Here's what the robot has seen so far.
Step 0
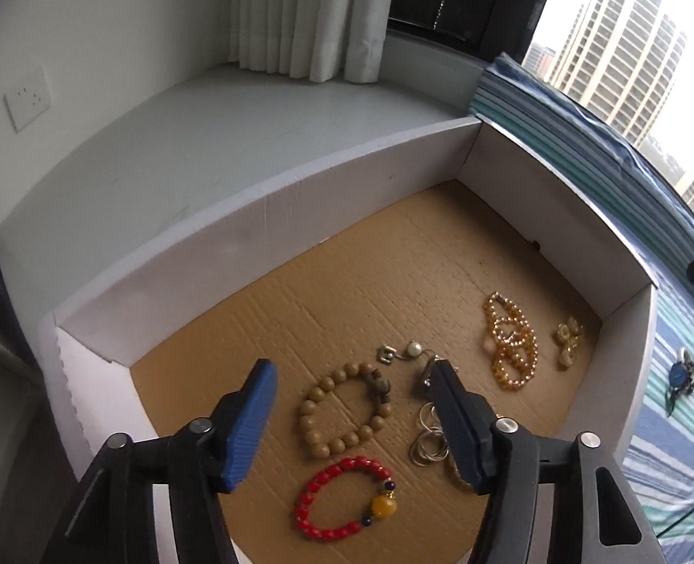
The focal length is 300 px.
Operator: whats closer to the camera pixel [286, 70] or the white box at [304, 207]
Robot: The white box at [304, 207]
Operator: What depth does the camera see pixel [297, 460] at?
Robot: About 19.0 centimetres
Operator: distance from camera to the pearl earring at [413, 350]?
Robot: About 24.0 centimetres
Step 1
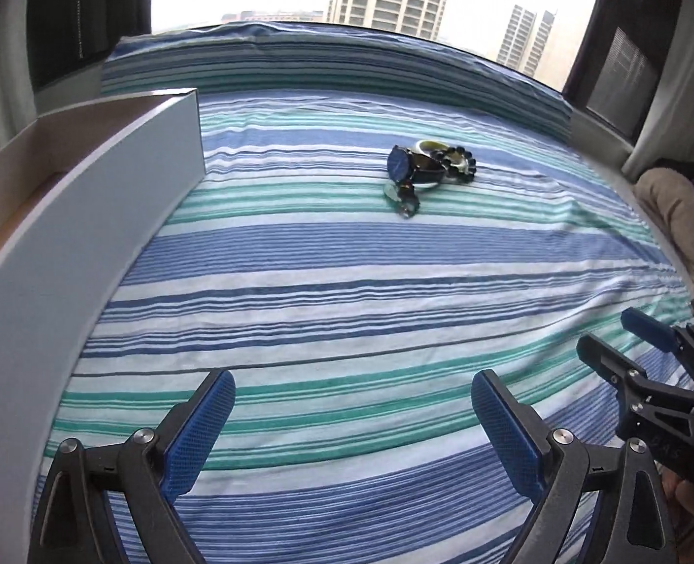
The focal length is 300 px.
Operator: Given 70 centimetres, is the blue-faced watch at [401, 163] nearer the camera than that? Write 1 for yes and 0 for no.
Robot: 1
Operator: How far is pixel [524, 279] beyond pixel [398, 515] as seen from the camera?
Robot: About 13.2 centimetres
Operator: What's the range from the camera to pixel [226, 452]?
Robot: About 14.1 centimetres
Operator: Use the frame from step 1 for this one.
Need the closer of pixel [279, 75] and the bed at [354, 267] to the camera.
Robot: The bed at [354, 267]
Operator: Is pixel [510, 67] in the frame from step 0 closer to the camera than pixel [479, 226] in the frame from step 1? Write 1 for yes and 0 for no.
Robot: 0
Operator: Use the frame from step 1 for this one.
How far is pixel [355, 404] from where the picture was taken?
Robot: About 17.2 centimetres
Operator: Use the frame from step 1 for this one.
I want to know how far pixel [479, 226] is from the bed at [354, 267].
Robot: About 16.0 centimetres
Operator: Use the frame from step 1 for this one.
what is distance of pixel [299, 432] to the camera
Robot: About 15.6 centimetres
